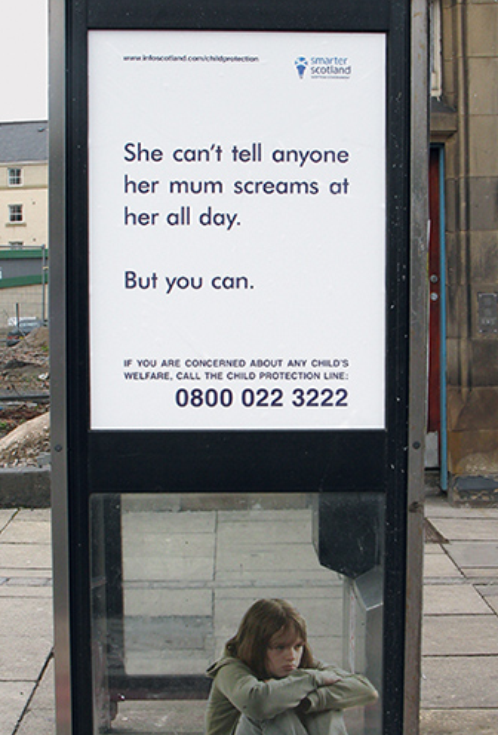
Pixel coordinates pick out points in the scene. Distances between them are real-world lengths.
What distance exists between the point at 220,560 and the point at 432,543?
4093 millimetres

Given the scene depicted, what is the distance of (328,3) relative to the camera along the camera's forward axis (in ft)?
10.1

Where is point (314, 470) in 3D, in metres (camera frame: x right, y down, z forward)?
(0.21, 0.33, 3.14)

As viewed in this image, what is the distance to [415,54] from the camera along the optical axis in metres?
3.11

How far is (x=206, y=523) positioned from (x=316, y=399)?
1.90 ft

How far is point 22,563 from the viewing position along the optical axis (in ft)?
21.5

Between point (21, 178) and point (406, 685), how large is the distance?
80638 millimetres

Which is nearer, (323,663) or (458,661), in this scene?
(323,663)

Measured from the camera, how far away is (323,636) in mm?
3338

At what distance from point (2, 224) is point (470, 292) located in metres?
74.9

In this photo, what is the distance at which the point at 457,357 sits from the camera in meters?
8.02

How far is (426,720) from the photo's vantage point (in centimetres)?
427

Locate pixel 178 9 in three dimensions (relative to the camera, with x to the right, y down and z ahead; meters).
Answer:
(-0.22, -1.10, 3.05)

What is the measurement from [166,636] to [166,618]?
0.19ft

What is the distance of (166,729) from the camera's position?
340cm

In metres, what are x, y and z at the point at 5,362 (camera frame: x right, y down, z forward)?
(-4.46, -0.09, 18.08)

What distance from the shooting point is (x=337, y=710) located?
3.28m

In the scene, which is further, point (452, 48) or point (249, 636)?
point (452, 48)

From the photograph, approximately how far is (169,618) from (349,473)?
2.63 ft

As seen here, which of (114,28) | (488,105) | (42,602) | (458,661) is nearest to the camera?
(114,28)

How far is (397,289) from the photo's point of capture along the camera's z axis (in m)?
3.14

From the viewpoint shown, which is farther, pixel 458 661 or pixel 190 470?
pixel 458 661

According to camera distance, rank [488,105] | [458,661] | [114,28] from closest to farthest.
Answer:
[114,28], [458,661], [488,105]
